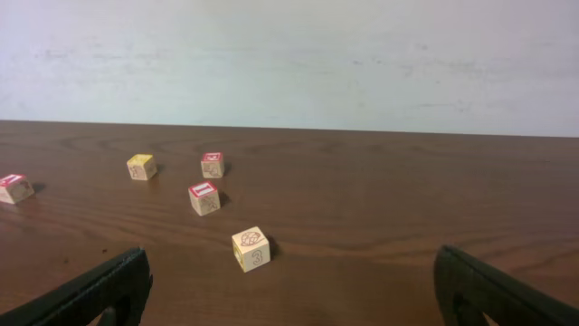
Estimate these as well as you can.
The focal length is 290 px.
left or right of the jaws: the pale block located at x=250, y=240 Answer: Left.
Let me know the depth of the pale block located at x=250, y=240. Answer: Roughly 30.4 cm.
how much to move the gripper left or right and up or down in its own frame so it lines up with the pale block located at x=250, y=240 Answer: Left: 3.9 cm, then down: 12.9 cm.
